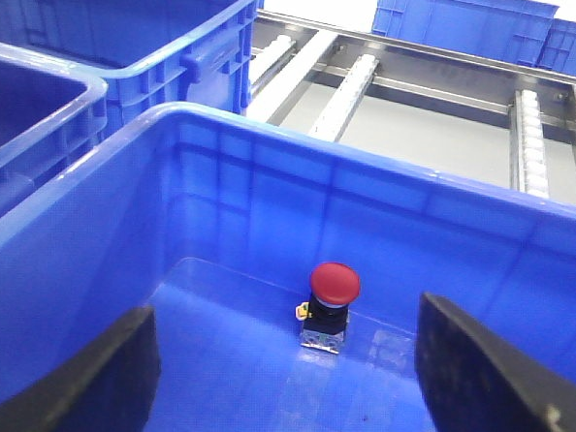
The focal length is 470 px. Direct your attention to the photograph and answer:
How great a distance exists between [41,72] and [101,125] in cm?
6.5

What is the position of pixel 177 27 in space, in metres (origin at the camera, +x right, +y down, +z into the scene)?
(-0.153, -0.262, 0.657)

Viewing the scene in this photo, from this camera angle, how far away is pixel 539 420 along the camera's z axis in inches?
2.65

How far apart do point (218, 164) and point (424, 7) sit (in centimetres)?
92.8

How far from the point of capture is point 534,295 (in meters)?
0.34

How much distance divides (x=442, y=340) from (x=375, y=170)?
0.764 ft

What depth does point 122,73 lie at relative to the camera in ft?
1.27

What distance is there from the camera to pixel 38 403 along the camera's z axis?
7.5 centimetres

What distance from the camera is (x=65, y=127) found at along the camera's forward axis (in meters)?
0.33

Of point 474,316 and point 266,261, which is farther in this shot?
point 266,261

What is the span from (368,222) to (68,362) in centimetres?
28.5

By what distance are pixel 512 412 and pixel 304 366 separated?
31.5 cm

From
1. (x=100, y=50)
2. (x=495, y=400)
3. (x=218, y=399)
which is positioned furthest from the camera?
(x=100, y=50)

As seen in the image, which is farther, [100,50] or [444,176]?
[100,50]

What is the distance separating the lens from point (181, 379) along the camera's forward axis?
1.175 ft

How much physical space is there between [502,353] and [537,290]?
28.6cm

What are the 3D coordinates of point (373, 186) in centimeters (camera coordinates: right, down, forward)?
(6.0, -2.1, 33.3)

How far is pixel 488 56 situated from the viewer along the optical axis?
1.11 m

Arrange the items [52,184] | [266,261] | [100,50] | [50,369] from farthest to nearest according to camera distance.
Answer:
1. [100,50]
2. [266,261]
3. [50,369]
4. [52,184]

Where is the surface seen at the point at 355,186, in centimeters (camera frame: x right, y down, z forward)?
(4.8, -2.1, 33.8)

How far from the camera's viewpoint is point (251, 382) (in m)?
0.36

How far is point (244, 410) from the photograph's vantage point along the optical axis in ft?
1.14

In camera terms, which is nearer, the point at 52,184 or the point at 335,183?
the point at 52,184
